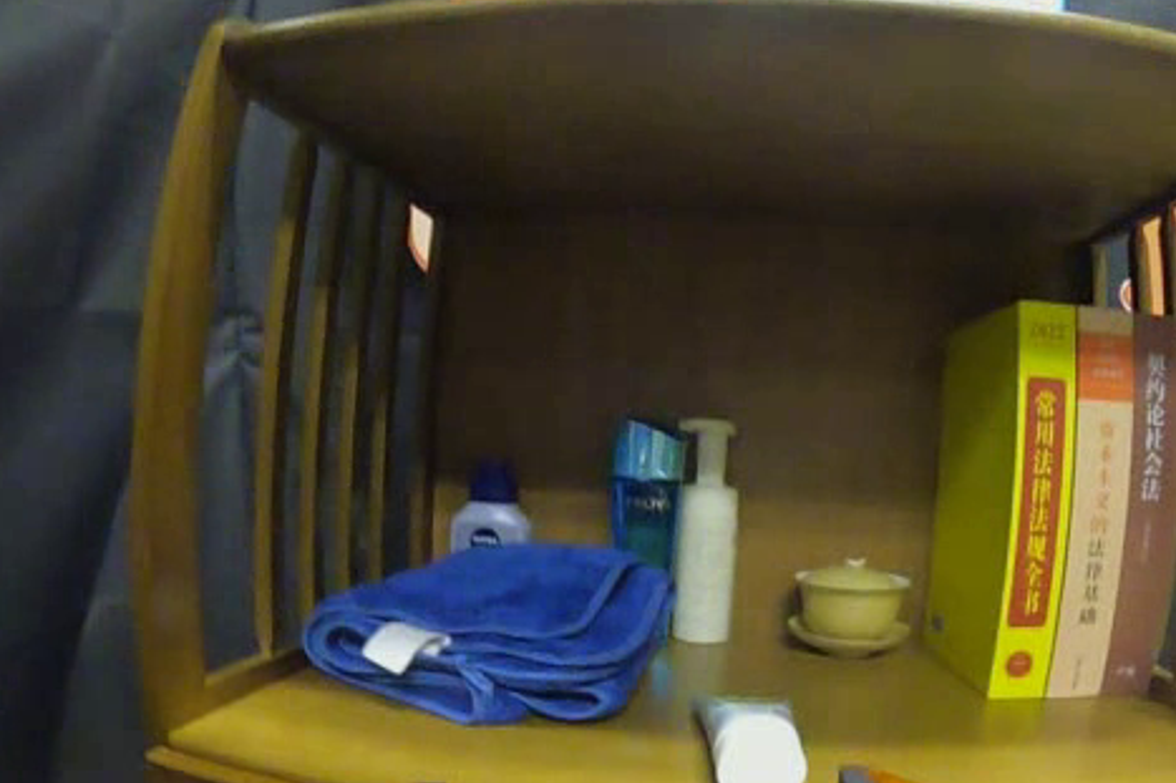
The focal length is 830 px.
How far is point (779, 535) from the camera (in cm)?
65.0
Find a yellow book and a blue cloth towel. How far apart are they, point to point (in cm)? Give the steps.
Yellow book: at (1013, 348), depth ≈ 47.9 cm
Blue cloth towel: at (542, 608), depth ≈ 45.2 cm
Offset across the image ≈ 33.7 cm
Depth offset = 47.9 − 45.2 = 2.7 cm
Straight-line distance = √(offset across the image² + depth offset²) = √(33.7² + 2.7²) = 33.8 cm
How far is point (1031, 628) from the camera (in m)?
0.470
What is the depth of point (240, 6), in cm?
92.5
